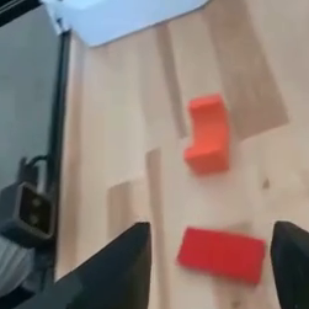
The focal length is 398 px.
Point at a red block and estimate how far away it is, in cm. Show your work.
Location: (222, 254)
Edges: (181, 243), (263, 264)
Size in pixels = √((263 - 181)² + (264 - 243)²) = 85 px
True size ≈ 6.2 cm
Distance from the camera = focal length · true size / size in pixels = 398 · 6.2 / 85 = 29.0 cm
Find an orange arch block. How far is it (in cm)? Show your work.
Location: (206, 133)
Edges: (205, 175), (209, 95)
Size in pixels = √((209 - 205)² + (175 - 95)²) = 80 px
True size ≈ 6.9 cm
Distance from the camera = focal length · true size / size in pixels = 398 · 6.9 / 80 = 34.3 cm
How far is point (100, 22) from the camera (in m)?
0.473
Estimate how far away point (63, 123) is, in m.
0.460
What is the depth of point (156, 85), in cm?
42.5
